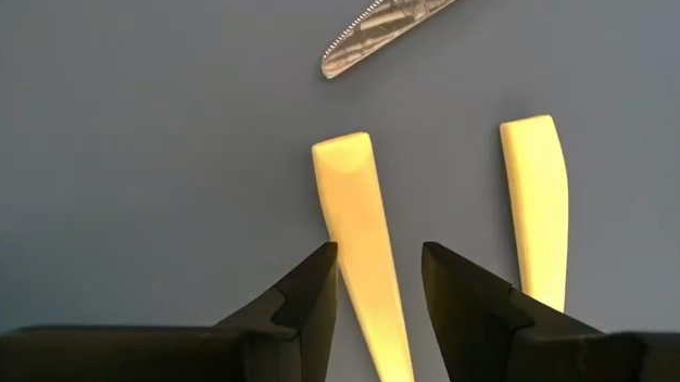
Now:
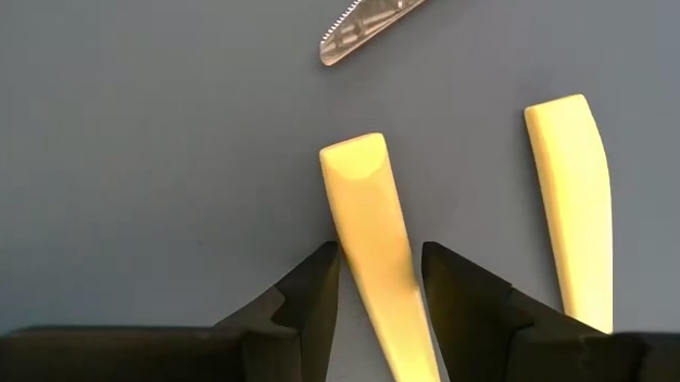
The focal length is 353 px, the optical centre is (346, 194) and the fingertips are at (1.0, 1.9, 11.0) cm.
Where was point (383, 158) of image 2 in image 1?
[369, 156]
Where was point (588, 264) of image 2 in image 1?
[545, 261]
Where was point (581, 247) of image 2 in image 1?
[540, 247]
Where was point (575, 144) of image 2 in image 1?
[540, 158]
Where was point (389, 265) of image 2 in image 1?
[371, 257]
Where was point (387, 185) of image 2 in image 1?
[371, 180]
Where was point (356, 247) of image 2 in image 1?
[343, 235]
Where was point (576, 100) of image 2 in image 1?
[544, 120]
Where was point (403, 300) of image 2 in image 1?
[384, 291]
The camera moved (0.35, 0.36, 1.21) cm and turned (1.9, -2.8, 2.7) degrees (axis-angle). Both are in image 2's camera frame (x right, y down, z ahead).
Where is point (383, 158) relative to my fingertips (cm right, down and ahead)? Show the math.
Match in image 1: (369, 156)
Lens distortion: small
Corrected for the turn = (369, 156) rotated by (-1.9, 2.8, -2.7) degrees = (385, 166)
Disparity in y = 166 − 158 = 8 px, too small to triangulate
Depth ≈ 9.3 cm
Right of the camera = (x − centre x) × depth / focal length = (383 − 346) × 9.3 / 353 = 1.0 cm
Down from the camera = (y − centre y) × depth / focal length = (158 − 194) × 9.3 / 353 = -0.9 cm
From the fingertips = (right, down, depth) − fingertips = (1.0, -0.9, 9.3) − (1.0, 1.9, 11.0) = (0.0, -2.8, -1.7) cm
Between the fingers? no
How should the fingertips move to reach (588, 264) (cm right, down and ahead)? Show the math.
Match in image 1: (545, 261)
Lens distortion: small
Corrected for the turn = (545, 261) rotated by (-1.9, 2.8, -2.7) degrees = (573, 265)
Disparity in x = 573 − 588 = -15 px
Pixels from centre = 573 − 346 = 227 px
Depth = (focal length × move right − pixels from centre × move ahead) / disparity = (353 × 0.35 − 227 × 1.21) / (-15) = (123.55 − 274.67) / (-15) = -151.12 / (-15) = 10.1 cm
Right of the camera = (x − centre x) × depth / focal length = (588 − 346) × 10.1 / 353 = 6.9 cm
Down from the camera = (y − centre y) × depth / focal length = (264 − 194) × 10.1 / 353 = 2.0 cm
From the fingertips = (right, down, depth) − fingertips = (6.9, 2.0, 10.1) − (1.0, 1.9, 11.0) = (5.9, 0.1, -0.9) cm
Between the fingers? no
